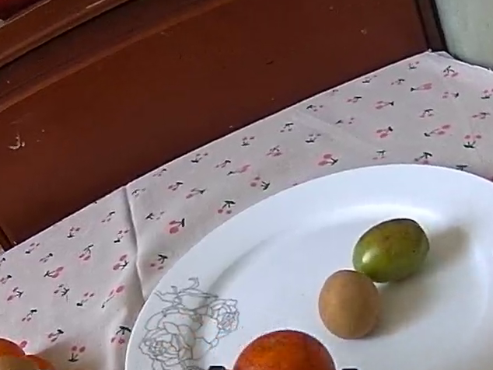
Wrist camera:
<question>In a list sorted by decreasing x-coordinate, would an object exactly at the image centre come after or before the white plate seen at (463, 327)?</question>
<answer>After</answer>
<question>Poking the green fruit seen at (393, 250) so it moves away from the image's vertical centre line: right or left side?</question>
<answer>Left</answer>
